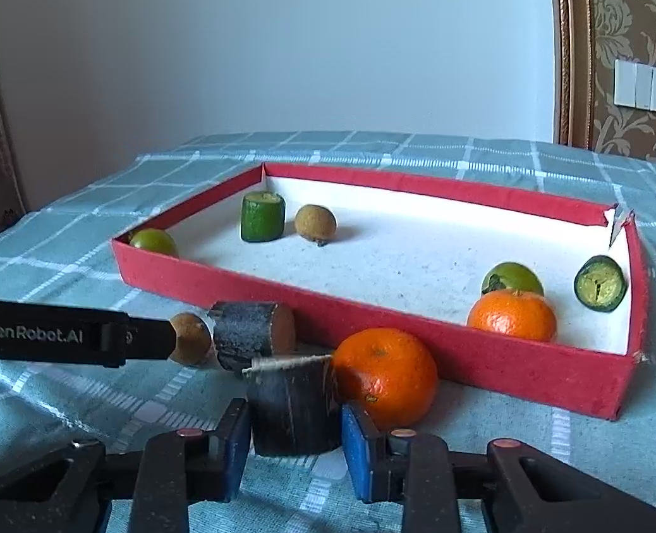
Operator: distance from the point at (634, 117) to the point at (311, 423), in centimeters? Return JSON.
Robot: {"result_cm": 94.0}
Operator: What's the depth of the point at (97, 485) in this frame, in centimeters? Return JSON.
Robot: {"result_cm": 7.7}
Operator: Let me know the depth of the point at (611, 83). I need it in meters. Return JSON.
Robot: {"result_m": 0.736}
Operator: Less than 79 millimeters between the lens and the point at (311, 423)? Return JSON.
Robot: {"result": false}
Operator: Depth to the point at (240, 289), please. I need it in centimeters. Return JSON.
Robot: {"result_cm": 24.7}
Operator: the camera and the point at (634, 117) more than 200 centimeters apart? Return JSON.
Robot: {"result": false}
